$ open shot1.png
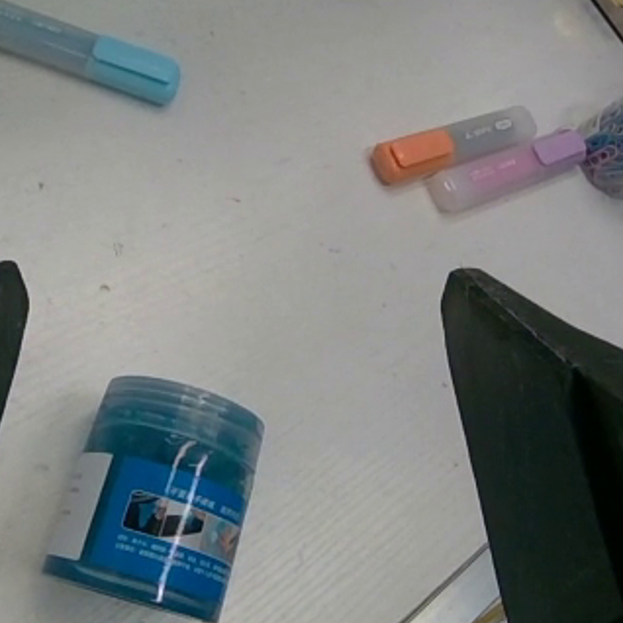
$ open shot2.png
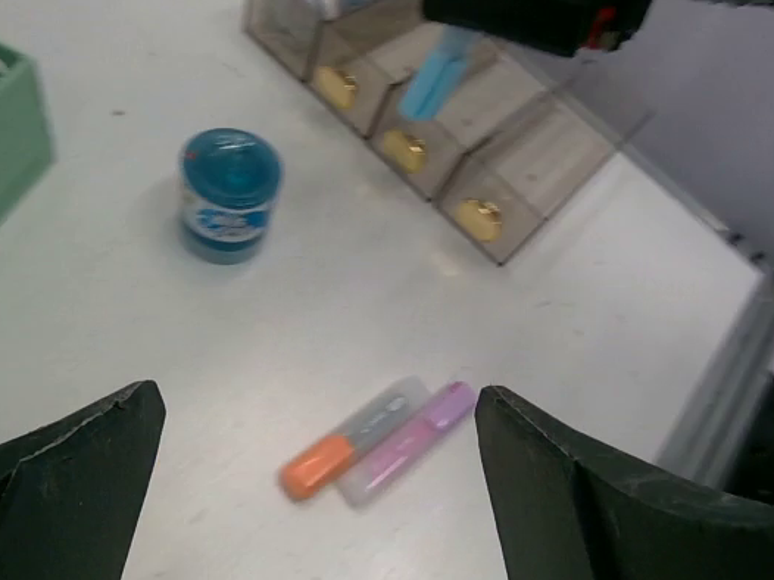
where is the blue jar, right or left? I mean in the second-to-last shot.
Left.
